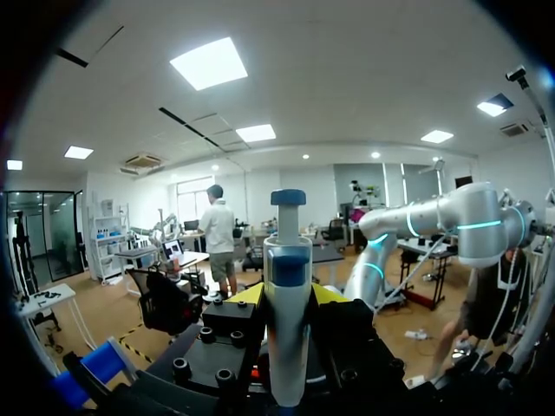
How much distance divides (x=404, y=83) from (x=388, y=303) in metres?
2.655

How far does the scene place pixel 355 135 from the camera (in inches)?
126.04

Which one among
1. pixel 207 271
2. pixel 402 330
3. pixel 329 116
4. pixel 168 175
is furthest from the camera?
pixel 168 175

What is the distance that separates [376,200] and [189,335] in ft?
7.700

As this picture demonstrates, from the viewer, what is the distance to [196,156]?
3.656 meters

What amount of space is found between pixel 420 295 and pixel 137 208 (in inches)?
257.59

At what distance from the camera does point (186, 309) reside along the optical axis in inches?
44.46

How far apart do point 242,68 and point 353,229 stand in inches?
173.65

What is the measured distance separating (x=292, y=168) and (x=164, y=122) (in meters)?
3.812

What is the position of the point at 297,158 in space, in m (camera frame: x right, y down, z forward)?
(0.293, -1.470, 4.435)

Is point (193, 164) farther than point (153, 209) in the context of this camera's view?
No

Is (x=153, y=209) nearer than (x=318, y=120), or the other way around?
(x=318, y=120)

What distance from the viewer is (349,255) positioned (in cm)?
441.1

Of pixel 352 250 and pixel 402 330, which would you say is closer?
pixel 402 330

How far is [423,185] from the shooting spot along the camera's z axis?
4949mm

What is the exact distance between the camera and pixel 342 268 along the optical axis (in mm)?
3560

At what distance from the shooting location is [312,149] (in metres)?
3.804

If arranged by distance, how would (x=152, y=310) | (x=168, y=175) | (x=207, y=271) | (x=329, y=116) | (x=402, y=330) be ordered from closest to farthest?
1. (x=152, y=310)
2. (x=402, y=330)
3. (x=329, y=116)
4. (x=207, y=271)
5. (x=168, y=175)

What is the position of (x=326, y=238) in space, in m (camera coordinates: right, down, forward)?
(1.025, 0.554, 4.594)

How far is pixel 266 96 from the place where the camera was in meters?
1.880

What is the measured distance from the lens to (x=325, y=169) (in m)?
5.198

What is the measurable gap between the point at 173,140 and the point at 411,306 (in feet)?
14.399

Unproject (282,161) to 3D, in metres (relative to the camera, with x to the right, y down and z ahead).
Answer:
(-0.101, -1.447, 4.663)
